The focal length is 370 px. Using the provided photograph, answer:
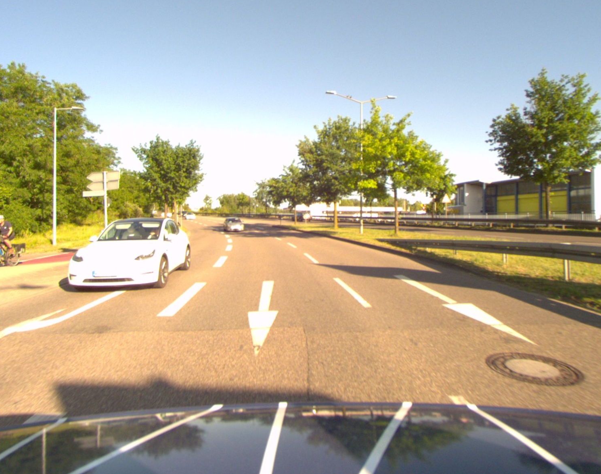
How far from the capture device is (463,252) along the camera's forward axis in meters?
10.8

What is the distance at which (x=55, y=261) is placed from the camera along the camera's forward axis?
50.4ft

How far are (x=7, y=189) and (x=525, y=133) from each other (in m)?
32.6

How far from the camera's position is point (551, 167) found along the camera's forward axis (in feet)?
76.7

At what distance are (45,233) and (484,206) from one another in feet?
153

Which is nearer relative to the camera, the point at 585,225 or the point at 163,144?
the point at 585,225

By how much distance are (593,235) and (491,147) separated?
26.7ft

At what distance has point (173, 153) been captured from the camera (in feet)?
92.5

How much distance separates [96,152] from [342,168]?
24.3 m

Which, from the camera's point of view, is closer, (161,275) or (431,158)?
(161,275)

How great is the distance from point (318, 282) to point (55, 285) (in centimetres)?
679

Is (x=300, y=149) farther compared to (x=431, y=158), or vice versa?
(x=300, y=149)

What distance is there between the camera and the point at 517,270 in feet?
32.2

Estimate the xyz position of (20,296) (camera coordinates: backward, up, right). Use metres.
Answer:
(-8.02, -1.32, -6.28)

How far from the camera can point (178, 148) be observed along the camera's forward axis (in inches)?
1107

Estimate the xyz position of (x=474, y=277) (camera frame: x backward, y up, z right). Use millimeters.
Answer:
(-9013, -939, 4125)

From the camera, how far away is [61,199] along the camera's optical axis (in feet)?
99.9

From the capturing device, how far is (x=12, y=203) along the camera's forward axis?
24394 millimetres

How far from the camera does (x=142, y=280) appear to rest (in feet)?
24.9

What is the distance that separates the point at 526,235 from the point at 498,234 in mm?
2231

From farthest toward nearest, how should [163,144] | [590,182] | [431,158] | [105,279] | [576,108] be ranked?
[590,182], [163,144], [576,108], [431,158], [105,279]

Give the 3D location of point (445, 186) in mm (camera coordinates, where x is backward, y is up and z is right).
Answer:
(-34147, 4654, 13260)

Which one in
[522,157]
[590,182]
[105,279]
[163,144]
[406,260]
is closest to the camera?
[105,279]
